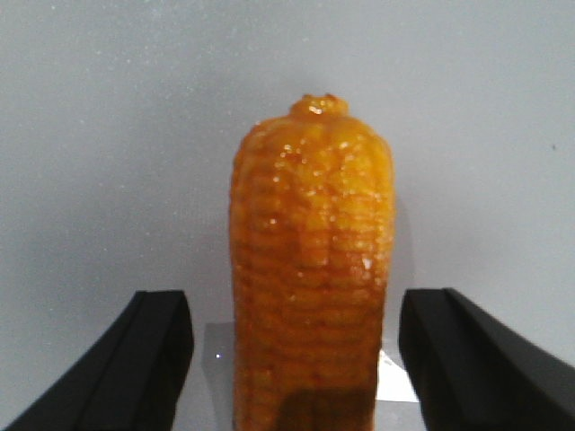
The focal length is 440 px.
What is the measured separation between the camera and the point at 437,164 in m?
0.143

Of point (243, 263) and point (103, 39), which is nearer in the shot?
point (243, 263)

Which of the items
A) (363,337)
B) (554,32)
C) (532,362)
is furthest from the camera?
(554,32)

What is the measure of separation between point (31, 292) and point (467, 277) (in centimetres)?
14.4

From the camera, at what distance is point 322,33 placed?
5.60 inches

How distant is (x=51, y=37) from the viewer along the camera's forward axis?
145mm

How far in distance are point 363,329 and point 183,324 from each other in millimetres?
43

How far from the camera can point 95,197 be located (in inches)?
5.79

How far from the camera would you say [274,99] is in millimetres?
144

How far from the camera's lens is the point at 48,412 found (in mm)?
72

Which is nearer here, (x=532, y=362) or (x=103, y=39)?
(x=532, y=362)

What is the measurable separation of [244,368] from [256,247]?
0.102 ft

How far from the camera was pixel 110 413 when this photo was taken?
0.072m

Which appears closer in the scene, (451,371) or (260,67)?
(451,371)

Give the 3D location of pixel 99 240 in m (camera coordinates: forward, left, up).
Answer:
(0.148, 0.062, -0.012)

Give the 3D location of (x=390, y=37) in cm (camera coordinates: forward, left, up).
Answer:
(14.2, -3.4, 5.3)

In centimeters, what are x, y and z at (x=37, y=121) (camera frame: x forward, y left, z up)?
(14.7, 8.1, 2.7)

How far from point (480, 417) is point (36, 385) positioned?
0.143m

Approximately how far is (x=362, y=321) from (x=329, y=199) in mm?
30

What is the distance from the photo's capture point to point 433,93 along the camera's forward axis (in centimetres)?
14.2

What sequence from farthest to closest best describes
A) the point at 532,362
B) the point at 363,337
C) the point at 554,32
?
the point at 554,32, the point at 363,337, the point at 532,362

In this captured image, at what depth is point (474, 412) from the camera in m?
0.071

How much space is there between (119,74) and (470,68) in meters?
0.113
